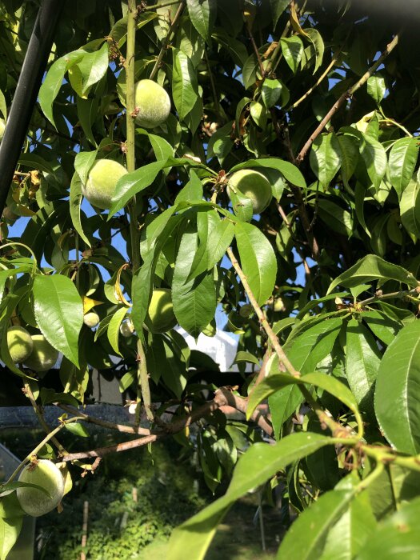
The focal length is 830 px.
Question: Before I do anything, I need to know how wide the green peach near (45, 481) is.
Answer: 4.7 cm

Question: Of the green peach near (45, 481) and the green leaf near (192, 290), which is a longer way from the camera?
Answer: The green peach

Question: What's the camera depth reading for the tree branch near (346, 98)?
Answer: 97.4 cm

